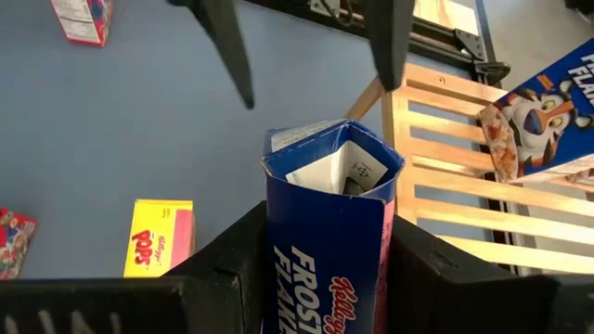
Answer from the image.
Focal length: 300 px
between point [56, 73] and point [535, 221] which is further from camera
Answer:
point [56, 73]
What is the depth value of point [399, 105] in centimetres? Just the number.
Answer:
27
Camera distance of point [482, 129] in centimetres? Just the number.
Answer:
28
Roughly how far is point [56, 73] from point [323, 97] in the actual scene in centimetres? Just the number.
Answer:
35
